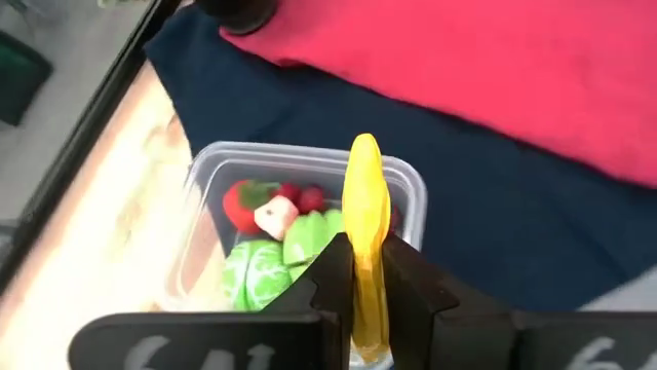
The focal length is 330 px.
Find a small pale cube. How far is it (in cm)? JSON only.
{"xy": [274, 218], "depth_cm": 23.1}
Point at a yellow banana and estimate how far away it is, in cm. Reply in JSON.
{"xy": [366, 236], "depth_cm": 9.6}
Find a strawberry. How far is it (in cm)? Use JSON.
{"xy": [241, 201], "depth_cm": 24.9}
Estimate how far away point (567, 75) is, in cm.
22.7
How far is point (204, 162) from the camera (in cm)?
25.5
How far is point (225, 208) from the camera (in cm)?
25.8
